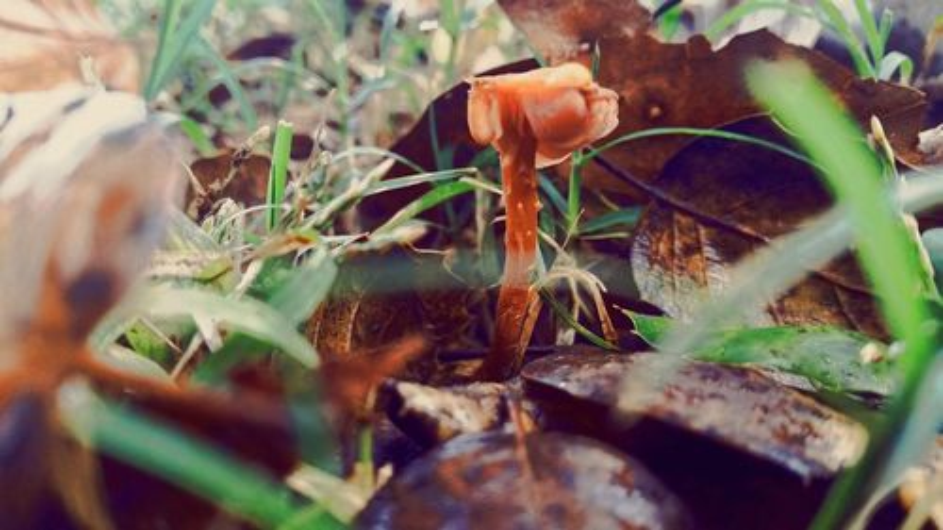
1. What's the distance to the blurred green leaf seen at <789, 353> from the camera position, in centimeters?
Approximately 20.3 cm
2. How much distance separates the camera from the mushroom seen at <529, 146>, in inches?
Approximately 8.6 in
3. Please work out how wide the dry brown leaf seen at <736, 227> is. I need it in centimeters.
Approximately 3.3 cm
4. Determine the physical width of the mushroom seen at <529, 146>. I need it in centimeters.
Approximately 1.8 cm
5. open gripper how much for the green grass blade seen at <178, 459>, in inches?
Approximately 0.2 in
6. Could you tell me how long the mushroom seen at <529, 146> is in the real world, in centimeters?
Approximately 4.3 cm
